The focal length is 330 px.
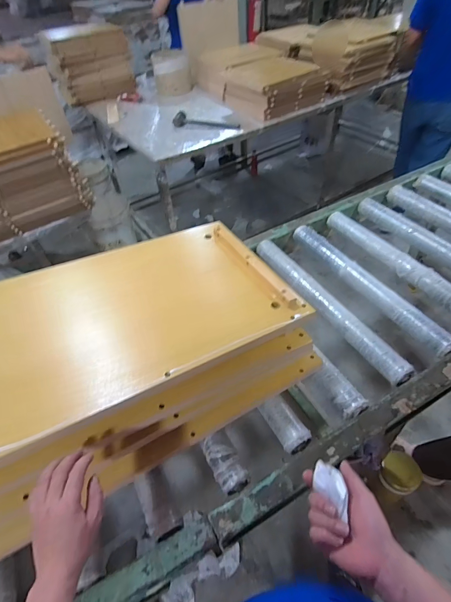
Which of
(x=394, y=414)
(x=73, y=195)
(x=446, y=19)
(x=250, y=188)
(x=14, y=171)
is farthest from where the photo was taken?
(x=250, y=188)

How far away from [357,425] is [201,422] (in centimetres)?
32.1

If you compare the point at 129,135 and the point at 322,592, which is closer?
the point at 322,592

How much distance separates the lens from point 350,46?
1.591 metres

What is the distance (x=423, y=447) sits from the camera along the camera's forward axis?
48.45 inches

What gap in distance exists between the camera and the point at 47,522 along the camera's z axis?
40.9cm

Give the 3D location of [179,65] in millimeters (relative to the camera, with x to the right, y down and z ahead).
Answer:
(-264, -1365, 1927)

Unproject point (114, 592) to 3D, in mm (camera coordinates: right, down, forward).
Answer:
(-180, 470, 537)

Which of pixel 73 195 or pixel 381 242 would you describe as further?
pixel 73 195

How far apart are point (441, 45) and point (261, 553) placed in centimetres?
227.5

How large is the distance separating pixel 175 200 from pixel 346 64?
1465 millimetres

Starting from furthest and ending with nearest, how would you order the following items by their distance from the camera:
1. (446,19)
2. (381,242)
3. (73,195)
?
(446,19) → (73,195) → (381,242)

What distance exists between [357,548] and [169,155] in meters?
1.422

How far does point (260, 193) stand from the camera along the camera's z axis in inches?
105.39

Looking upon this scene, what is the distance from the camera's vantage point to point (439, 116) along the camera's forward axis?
171.0cm

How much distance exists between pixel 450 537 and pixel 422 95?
196.9 centimetres

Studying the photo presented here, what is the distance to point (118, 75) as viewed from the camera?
6.165 feet

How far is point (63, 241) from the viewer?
7.571ft

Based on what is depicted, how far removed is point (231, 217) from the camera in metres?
2.511

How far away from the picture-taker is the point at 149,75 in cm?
213.4

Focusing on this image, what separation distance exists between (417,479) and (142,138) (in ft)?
5.712

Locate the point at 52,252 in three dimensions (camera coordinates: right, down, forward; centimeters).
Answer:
(-119.4, -33.2, 229.7)

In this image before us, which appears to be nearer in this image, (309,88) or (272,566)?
(272,566)
